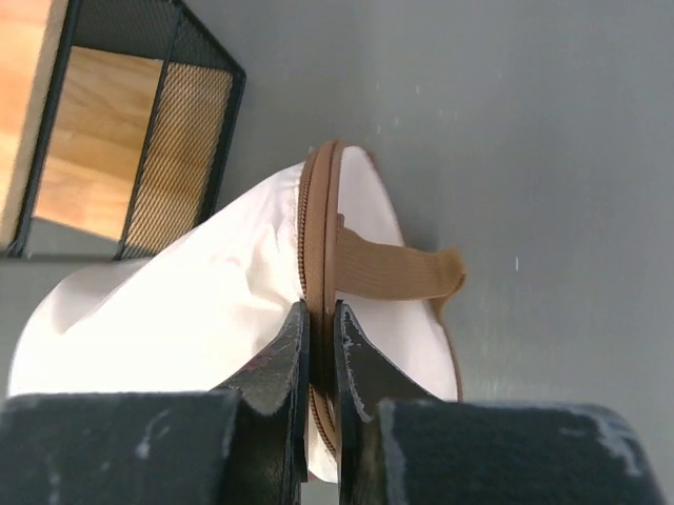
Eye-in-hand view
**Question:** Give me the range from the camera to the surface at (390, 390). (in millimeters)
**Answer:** It's about 77 millimeters away.

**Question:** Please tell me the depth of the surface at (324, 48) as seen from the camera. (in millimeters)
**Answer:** That's 321 millimeters.

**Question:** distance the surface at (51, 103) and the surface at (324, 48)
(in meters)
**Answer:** They're about 0.207 meters apart.

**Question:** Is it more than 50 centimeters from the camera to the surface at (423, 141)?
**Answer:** no

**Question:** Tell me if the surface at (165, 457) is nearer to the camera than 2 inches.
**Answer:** yes

